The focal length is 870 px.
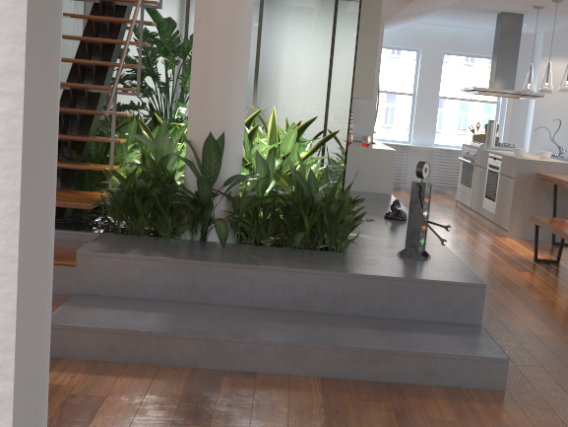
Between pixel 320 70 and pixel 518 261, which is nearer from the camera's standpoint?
pixel 518 261

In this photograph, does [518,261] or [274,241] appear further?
[518,261]

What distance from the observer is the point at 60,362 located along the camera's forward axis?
384cm

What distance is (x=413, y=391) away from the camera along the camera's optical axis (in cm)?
379

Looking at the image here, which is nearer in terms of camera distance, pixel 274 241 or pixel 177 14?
pixel 274 241

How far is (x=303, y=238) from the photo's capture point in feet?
16.2

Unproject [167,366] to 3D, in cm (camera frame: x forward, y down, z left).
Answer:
(390, 68, 52)

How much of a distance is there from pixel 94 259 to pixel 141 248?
0.30m

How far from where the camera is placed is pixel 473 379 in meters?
3.90

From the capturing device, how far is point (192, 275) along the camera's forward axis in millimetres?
4453

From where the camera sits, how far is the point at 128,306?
169 inches

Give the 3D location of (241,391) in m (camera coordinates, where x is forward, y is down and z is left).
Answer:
(3.64, 0.74, 0.18)

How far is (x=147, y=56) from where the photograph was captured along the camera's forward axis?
27.2ft

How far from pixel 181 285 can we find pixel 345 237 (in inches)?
42.8

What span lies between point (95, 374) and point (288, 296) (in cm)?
114

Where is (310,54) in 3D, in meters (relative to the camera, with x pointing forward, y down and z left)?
(9.23, -1.66, -0.28)

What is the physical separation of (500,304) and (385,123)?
8327 millimetres

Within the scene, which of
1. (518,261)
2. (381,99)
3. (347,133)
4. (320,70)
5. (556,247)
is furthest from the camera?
(381,99)

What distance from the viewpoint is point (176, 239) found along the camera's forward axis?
16.5 feet

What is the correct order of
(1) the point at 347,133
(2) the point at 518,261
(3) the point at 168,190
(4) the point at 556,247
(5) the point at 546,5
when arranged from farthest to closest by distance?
(5) the point at 546,5 → (4) the point at 556,247 → (2) the point at 518,261 → (1) the point at 347,133 → (3) the point at 168,190

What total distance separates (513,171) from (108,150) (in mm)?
4650

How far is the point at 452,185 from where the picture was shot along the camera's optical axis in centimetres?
1373

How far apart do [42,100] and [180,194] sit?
395 centimetres
